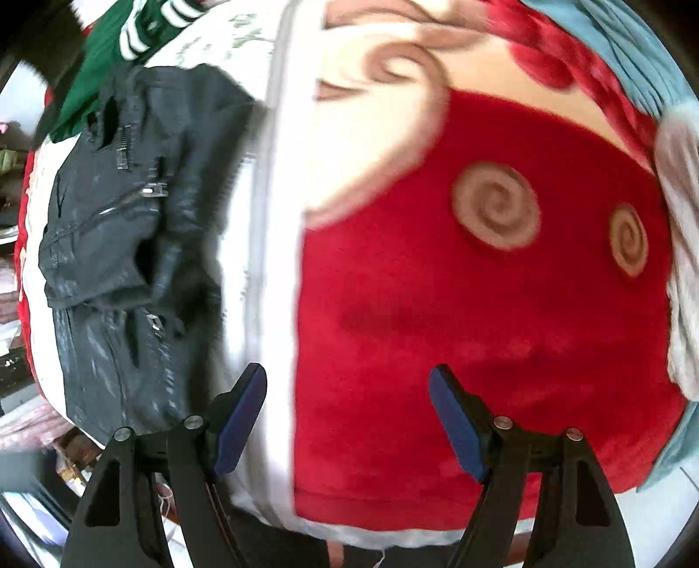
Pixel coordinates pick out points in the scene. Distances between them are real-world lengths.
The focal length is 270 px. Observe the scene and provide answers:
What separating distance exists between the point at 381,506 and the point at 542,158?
0.324m

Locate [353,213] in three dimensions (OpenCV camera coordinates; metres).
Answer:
(0.004, -0.060, 0.186)

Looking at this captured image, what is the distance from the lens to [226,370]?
0.215m

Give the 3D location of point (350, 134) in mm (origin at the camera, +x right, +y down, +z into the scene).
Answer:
(2, -125, 179)

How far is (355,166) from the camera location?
0.182m

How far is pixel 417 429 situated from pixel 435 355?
0.059 m

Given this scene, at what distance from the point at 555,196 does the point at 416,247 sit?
4.93 inches

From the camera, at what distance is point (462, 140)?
0.533 feet

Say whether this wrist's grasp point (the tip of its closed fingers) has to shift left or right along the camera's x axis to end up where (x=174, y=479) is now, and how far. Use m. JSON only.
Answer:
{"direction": "left", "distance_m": 0.043}

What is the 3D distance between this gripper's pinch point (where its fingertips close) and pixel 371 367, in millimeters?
63

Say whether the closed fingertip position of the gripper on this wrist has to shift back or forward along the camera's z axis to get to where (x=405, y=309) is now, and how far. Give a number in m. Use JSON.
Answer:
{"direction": "forward", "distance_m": 0.055}

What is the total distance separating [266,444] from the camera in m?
0.210

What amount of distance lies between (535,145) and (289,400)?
288 mm

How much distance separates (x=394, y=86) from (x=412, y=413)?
0.256 m

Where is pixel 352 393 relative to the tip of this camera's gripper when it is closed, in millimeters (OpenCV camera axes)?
(3, 35, 62)

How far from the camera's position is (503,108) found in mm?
149

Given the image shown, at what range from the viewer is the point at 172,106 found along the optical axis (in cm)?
17.6

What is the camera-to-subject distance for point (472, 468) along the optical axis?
0.207ft

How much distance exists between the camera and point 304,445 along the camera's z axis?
0.200m

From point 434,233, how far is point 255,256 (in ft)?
0.452

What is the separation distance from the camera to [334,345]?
195 millimetres

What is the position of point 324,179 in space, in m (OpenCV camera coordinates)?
(-0.017, -0.088, 0.187)
